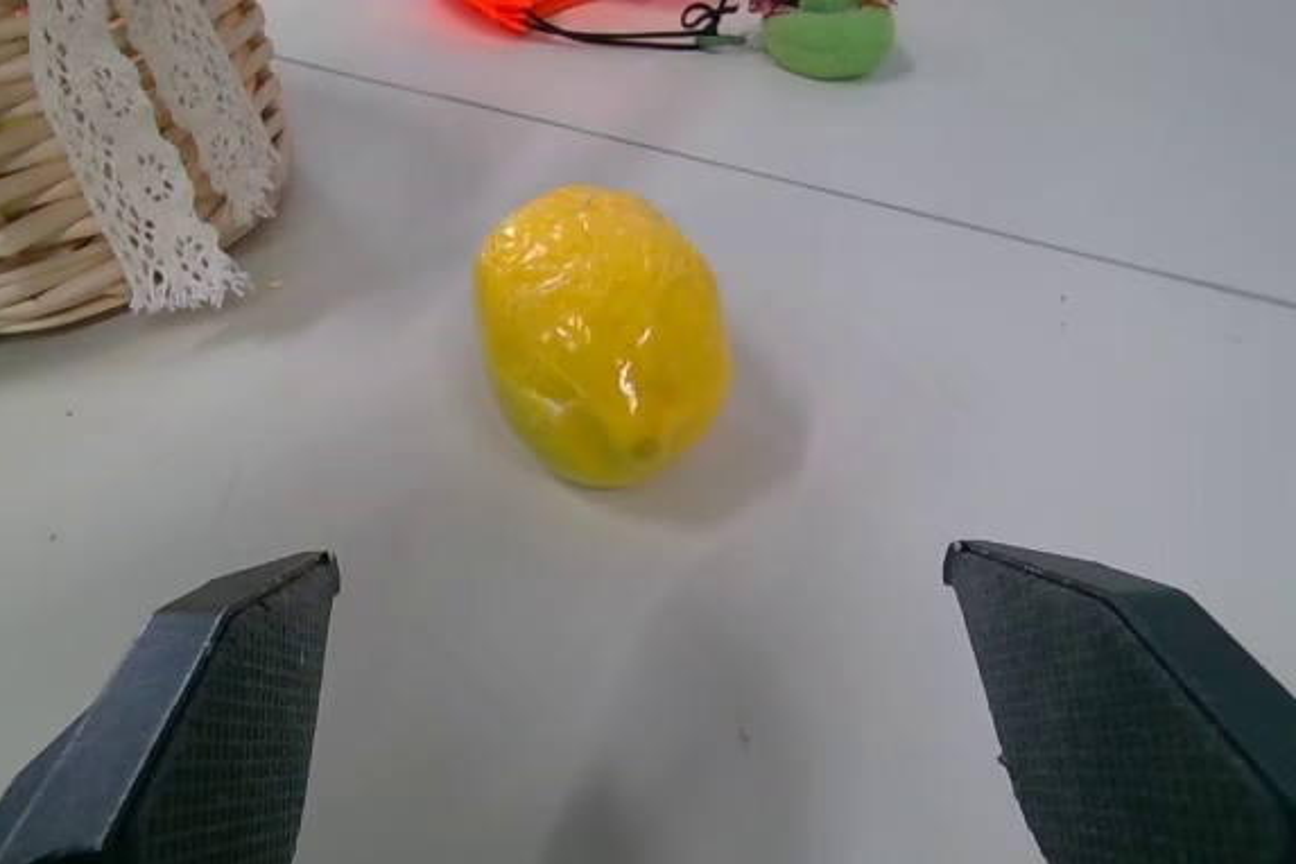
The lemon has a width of 5.0 centimeters.
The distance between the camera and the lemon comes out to 17.2 centimeters.
